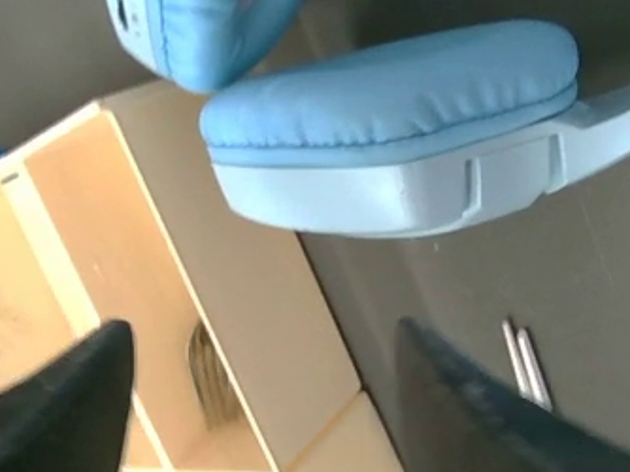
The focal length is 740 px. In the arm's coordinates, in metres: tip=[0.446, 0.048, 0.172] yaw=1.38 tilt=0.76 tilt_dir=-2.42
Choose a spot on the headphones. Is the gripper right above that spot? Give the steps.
Headphones: at (442, 131)
Spot straight below the gripper: (407, 227)
Gap right in the picture ≈ 0.005 m
Gap up in the picture ≈ 0.026 m
Picture right, in the arm's axes = (cos(yaw), sin(yaw)) = (cos(1.38), sin(1.38)) = (0.190, 0.982)
Picture up, in the arm's axes = (-sin(yaw), cos(yaw)) = (-0.982, 0.190)
Move = gap right × picture right + gap up × picture up = 0.005 × (0.190, 0.982) + 0.026 × (-0.982, 0.190) = (-0.025, 0.010) m
Target = tip + move = (0.446, 0.048) + (-0.025, 0.010) = (0.421, 0.058) m
Distance to move = √((-0.025)² + 0.010²) = 0.027 m
Lined up (within 0.02 m)? 0.027 ≥ 0.02, so no
